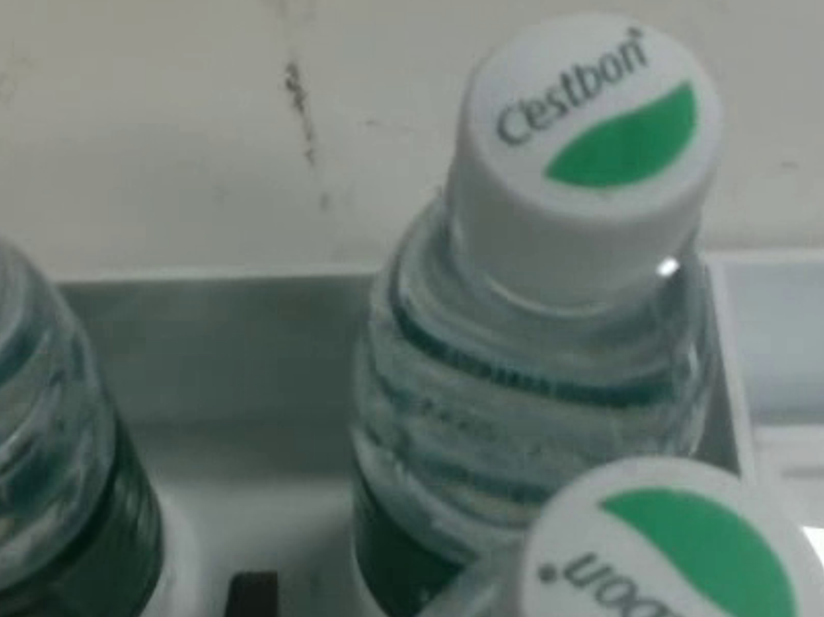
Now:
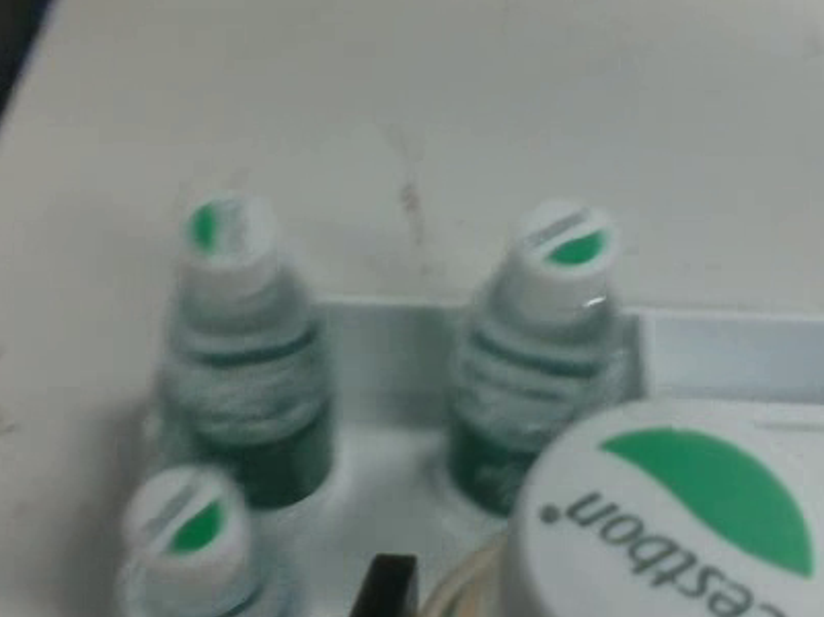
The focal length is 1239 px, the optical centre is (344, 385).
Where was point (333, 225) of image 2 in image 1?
[174, 137]
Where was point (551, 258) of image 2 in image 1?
[559, 170]
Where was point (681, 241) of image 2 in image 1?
[728, 130]
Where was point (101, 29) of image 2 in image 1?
out of view
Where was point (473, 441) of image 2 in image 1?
[406, 542]
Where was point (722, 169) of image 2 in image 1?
[782, 12]
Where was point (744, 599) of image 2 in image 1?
moved
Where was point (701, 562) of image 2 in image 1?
moved
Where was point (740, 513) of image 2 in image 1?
moved
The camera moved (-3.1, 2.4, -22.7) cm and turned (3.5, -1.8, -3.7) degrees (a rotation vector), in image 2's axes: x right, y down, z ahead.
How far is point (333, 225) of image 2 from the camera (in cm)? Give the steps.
In image 1: (174, 137)
Lens distortion: small
Corrected for the turn = (174, 137) rotated by (-3.5, 1.8, 3.7) degrees = (229, 207)
Parallax in x = 229 − 333 = -104 px
Pixels from centre = 229 − 344 = -115 px
Depth = (focal length × move right − pixels from centre × move ahead) / parallax = (1239 × (-3.1) − (-115) × (-22.7)) / (-104) = (-3840.9 − 2610.5) / (-104) = -6451.4 / (-104) = 62.0 cm
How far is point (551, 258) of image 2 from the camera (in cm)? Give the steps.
In image 1: (559, 170)
Lens distortion: small
Corrected for the turn = (559, 170) rotated by (-3.5, 1.8, 3.7) degrees = (608, 262)
Parallax in x = 608 − 551 = 57 px
Pixels from centre = 608 − 344 = 264 px
Depth = (focal length × move right − pixels from centre × move ahead) / parallax = (1239 × (-3.1) − 264 × (-22.7)) / 57 = (-3840.9 − (-5992.8)) / 57 = 2151.9 / 57 = 37.8 cm
